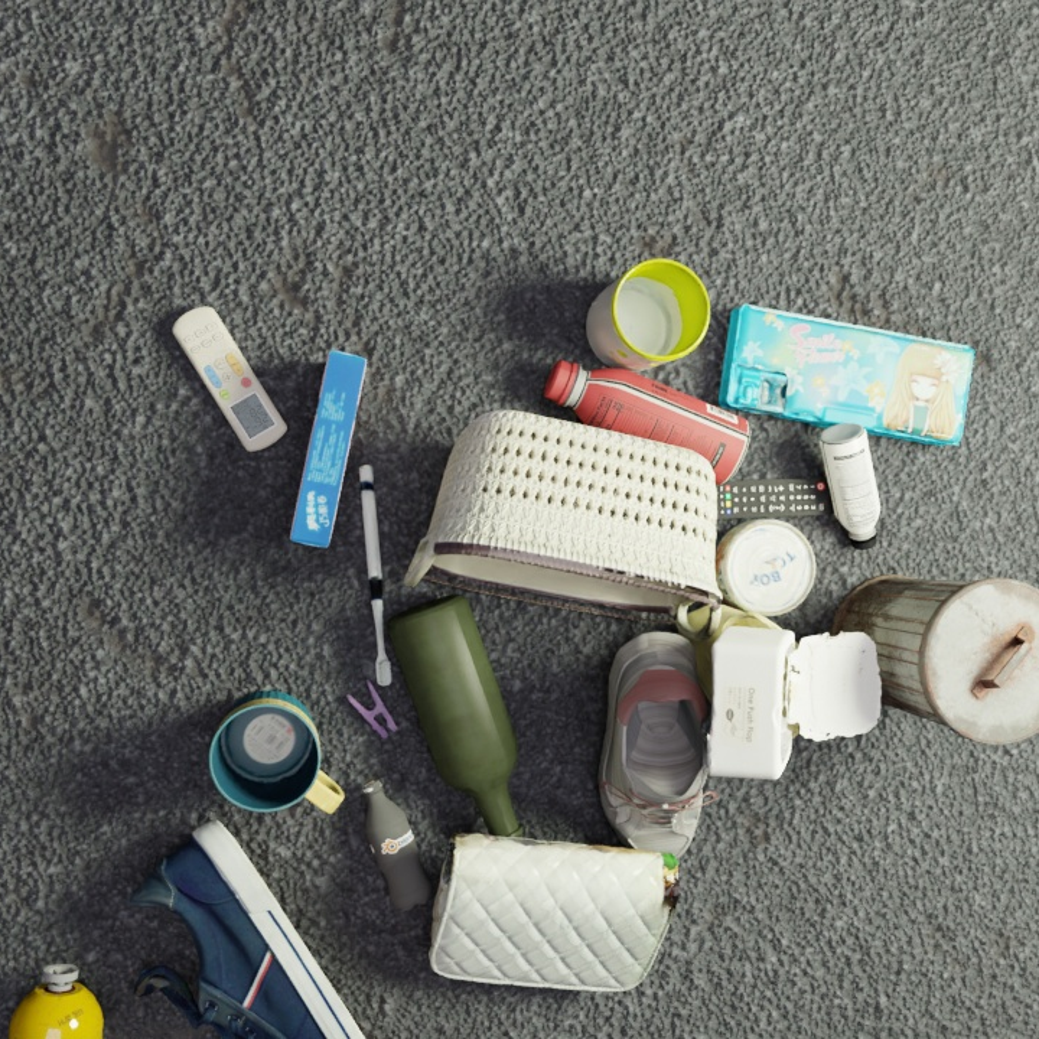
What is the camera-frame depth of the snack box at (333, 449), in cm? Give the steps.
Edges: (348, 352), (308, 546)
Actual size across the line of sight ≈ 16.0 cm
Size in the image = sqrt((348 - 308)^2 + (546 - 352)^2) = 198 px
Focal length ≈ 1320 px
Distance = focal length * actual size / size in the image = 1320 * 16.0 / 198 = 106.7 cm
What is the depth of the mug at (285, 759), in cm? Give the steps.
Edges: (215, 787), (342, 788)
Actual size across the line of sight ≈ 10.1 cm
Size in the image = sqrt((342 - 215)^2 + (788 - 787)^2) = 127 px
Distance = focal length * actual size / size in the image = 1320 * 10.1 / 127 = 105.0 cm
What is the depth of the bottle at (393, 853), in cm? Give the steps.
Edges: (372, 780), (414, 908)
Actual size across the line of sight ≈ 11.3 cm
Size in the image = sqrt((414 - 372)^2 + (908 - 780)^2) = 135 px
Distance = focal length * actual size / size in the image = 1320 * 11.3 / 135 = 110.5 cm
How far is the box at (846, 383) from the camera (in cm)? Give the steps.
Edges: (724, 353), (968, 398)
Actual size across the line of sight ≈ 22.2 cm
Size in the image = sqrt((968 - 724)^2 + (398 - 353)^2) = 248 px
Distance = focal length * actual size / size in the image = 1320 * 22.2 / 248 = 118.2 cm
